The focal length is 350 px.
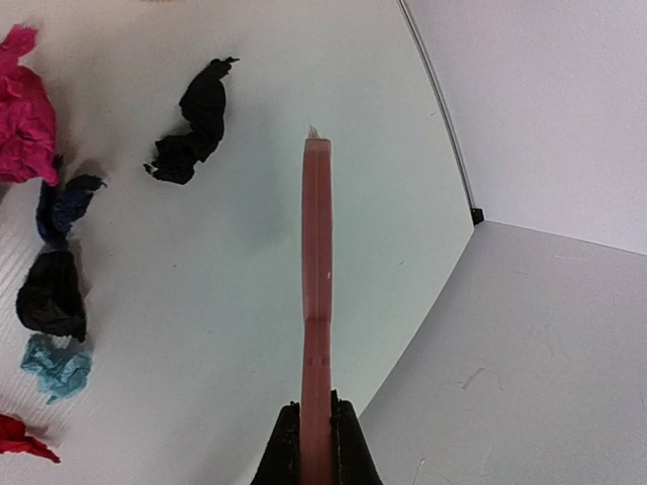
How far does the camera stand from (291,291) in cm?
33.1

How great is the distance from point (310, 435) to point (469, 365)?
1.572ft

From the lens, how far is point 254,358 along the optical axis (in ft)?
1.031

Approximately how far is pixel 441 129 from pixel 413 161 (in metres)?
0.088

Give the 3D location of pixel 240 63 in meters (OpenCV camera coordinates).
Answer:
(-0.061, -0.143, 0.247)

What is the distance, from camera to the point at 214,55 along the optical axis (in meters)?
0.232

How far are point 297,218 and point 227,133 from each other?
10.3 cm

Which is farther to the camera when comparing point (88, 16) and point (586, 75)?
point (586, 75)

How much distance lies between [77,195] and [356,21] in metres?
0.314

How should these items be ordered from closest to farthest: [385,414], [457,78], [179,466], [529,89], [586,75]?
[179,466], [586,75], [529,89], [457,78], [385,414]

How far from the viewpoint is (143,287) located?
23.2 centimetres

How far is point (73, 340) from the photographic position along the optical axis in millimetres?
199

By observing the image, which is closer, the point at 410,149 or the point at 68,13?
the point at 68,13

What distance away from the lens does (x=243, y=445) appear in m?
0.325

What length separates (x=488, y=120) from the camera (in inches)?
18.30

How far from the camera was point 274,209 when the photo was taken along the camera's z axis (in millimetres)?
299

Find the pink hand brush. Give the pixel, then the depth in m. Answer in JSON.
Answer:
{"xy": [316, 253], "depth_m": 0.118}

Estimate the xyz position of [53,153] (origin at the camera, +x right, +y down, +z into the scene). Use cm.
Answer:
(-14.7, -5.0, 15.1)
